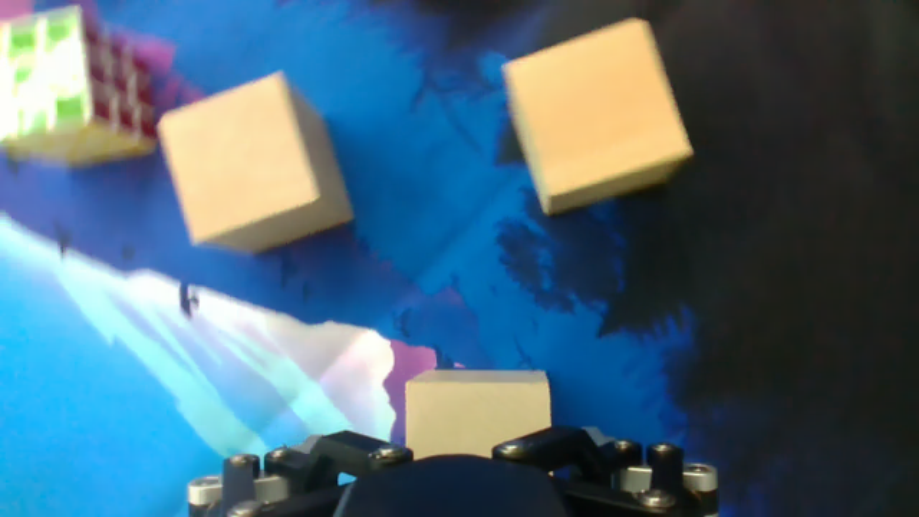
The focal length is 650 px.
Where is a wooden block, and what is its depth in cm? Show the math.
Position in the image: (247, 144)
Edges: (178, 192), (329, 142)
Size in the image = √((329 - 178)² + (192 - 142)²) = 159 px
Actual size ≈ 7.4 cm
Depth = focal length × actual size / size in the image = 650 × 7.4 / 159 = 30.3 cm
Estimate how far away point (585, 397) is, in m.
0.313
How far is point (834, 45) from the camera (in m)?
0.315
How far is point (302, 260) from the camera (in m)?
0.331
